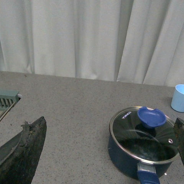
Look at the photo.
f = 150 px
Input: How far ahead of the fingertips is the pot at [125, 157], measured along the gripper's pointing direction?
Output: 0.129 meters
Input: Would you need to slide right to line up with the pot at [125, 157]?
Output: yep
